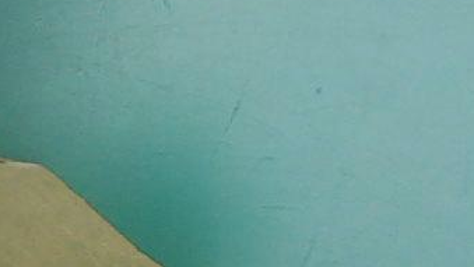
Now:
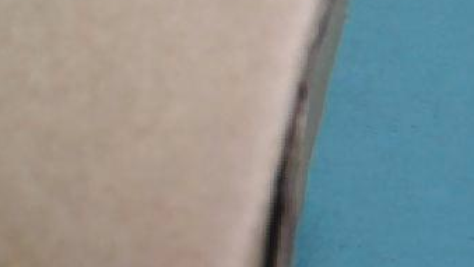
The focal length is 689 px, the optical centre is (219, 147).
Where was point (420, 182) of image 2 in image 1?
[80, 127]
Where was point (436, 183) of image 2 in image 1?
[94, 126]
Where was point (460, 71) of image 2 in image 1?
[101, 21]
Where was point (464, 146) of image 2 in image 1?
[113, 89]
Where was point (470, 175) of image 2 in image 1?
[121, 114]
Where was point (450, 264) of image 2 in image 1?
[113, 192]
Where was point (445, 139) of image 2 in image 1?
[96, 85]
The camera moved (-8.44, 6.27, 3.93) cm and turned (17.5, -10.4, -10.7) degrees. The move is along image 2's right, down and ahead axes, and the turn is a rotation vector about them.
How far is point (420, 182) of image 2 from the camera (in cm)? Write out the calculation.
In image 1: (80, 127)
Lens distortion: small
Corrected for the turn = (80, 127) rotated by (-17.5, 10.4, 10.7) degrees = (191, 325)
Shift in x = 191 - 420 = -229 px
Pixels from centre = 191 - 219 = -28 px
Depth = (focal length * move right - pixels from centre * move ahead) / shift = (689 * (-8.44) - (-28) * 3.93) / (-229) = (-5815.16 - (-110.04)) / (-229) = -5705.12 / (-229) = 24.9 cm
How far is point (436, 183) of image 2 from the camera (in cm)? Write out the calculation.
In image 1: (94, 126)
Lens distortion: small
Corrected for the turn = (94, 126) rotated by (-17.5, 10.4, 10.7) degrees = (205, 327)
Shift in x = 205 - 436 = -231 px
Pixels from centre = 205 - 219 = -14 px
Depth = (focal length * move right - pixels from centre * move ahead) / shift = (689 * (-8.44) - (-14) * 3.93) / (-231) = (-5815.16 - (-55.02)) / (-231) = -5760.14 / (-231) = 24.9 cm
